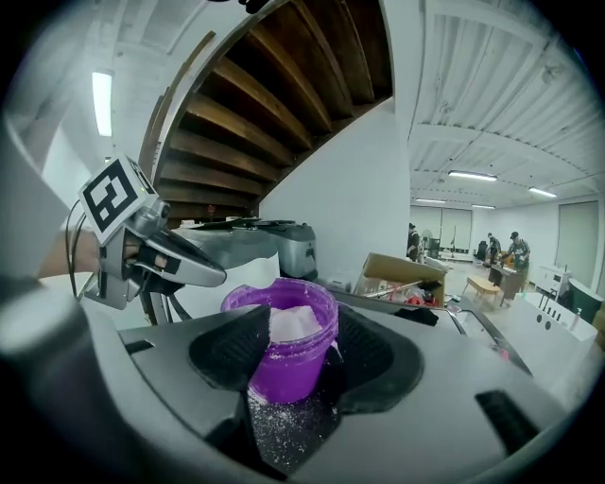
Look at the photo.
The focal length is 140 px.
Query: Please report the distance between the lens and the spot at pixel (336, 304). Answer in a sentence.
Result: The distance between the lens and the spot at pixel (336, 304) is 0.194 m.
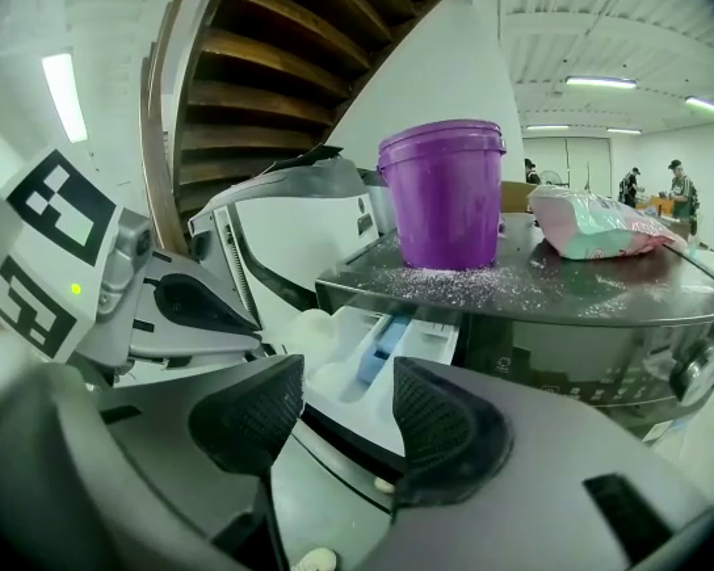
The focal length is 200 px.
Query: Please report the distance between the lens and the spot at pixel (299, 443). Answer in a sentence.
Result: The distance between the lens and the spot at pixel (299, 443) is 0.163 m.
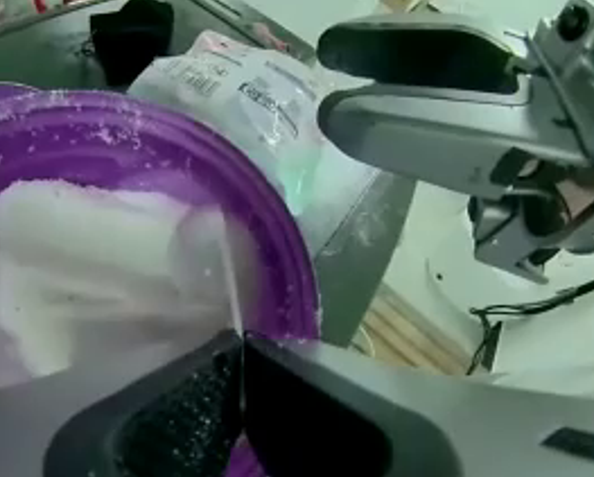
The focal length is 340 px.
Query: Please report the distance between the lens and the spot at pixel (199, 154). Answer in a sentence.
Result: The distance between the lens and the spot at pixel (199, 154) is 0.142 m.
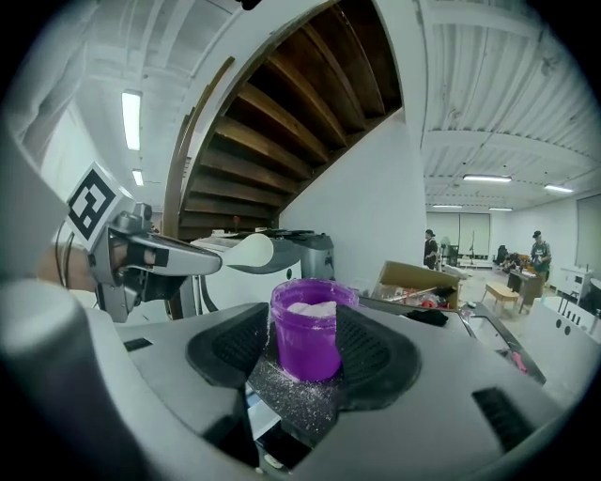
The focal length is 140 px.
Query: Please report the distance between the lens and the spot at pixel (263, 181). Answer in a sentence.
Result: The distance between the lens and the spot at pixel (263, 181) is 1.383 m.
